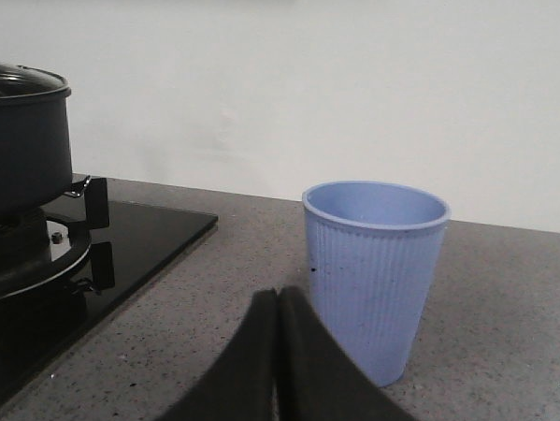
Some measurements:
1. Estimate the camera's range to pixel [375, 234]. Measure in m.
About 0.232 m.
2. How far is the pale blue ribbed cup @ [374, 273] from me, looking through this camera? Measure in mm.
About 243 mm.
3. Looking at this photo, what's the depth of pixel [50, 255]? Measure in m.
About 0.398 m.
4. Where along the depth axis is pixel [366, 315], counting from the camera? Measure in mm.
About 257 mm.
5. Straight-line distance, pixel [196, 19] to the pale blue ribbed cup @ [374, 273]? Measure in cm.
About 44.5 cm.
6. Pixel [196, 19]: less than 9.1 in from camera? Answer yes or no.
No.
